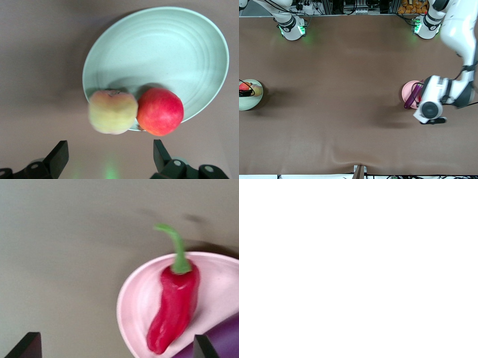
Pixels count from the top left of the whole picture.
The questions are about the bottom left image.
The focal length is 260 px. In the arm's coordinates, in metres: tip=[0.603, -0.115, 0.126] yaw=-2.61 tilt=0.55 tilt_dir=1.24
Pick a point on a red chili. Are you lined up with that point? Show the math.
Red chili: pixel (175, 303)
Where the gripper would land: (164, 280)
Offset right in the picture ≈ 0.013 m
Offset up in the picture ≈ -0.021 m
Picture right, in the arm's axes = (cos(yaw), sin(yaw)) = (cos(-2.61), sin(-2.61)) = (-0.862, -0.507)
Picture up, in the arm's axes = (-sin(yaw), cos(yaw)) = (0.507, -0.862)
Move = offset right * picture right + offset up * picture up = 0.013 * (-0.862, -0.507) + (-0.021) * (0.507, -0.862) = (-0.022, 0.012) m
New position = tip + move = (0.603, -0.115) + (-0.022, 0.012) = (0.581, -0.103) m
Length of the move = sqrt((-0.022)^2 + 0.012^2) = 0.025 m
Lined up (within 0.02 m)? 0.025 >= 0.02, so no
